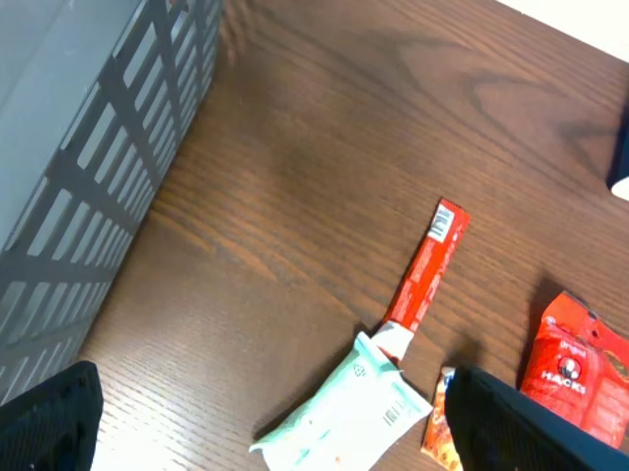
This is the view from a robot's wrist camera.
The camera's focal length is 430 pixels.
If you rotated the image a full 360 degrees, which side of the package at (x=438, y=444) would the red pouch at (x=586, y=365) be on, right or left?
Right.
A cursor meant for the red pouch was placed on the package by mistake. Which direction, as seen in this photo, corrects it: right or left?
Right.
Zoomed in at the bottom of this image and scrolling up, which of the red pouch or the package comes into view first?
The package.
If you convert top-origin pixel y to y-up coordinates using y' = height - y, which has the smaller y', the red pouch or the package?
The package.
